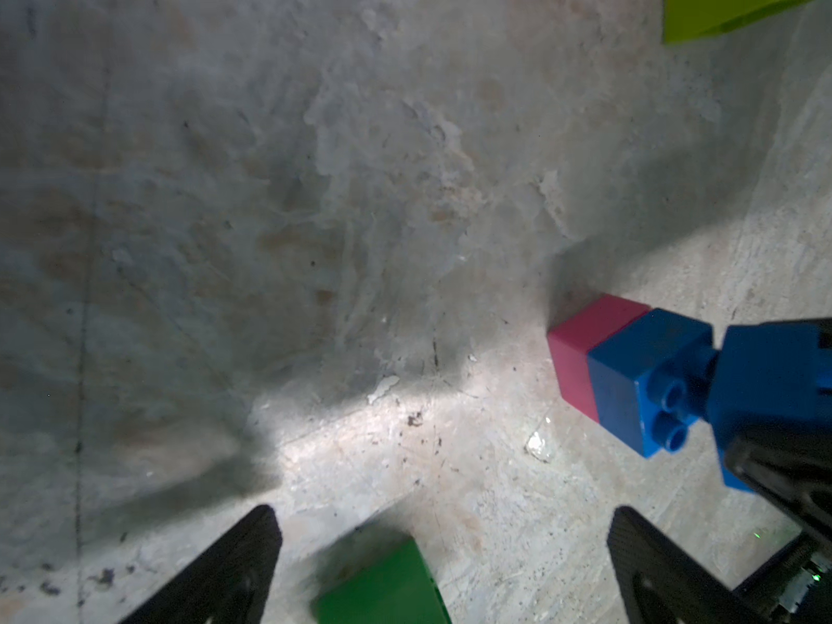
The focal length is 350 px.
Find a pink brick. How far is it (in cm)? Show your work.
Position in the image: (583, 345)
Opposite edges: (563, 396), (612, 296)
Size in pixels = √((612 - 563)² + (396 - 296)²) = 111 px
Real size ≈ 4.2 cm
Distance = focal length · real size / size in pixels = 350 · 4.2 / 111 = 13.2 cm
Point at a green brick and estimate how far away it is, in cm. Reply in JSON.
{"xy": [381, 585], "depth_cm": 12.2}
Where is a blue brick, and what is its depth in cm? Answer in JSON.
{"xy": [637, 372], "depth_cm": 10.7}
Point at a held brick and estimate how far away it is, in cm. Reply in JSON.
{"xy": [772, 379], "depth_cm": 9.7}
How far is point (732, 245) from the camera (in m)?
0.16
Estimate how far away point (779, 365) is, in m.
0.10
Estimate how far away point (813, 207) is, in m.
0.18
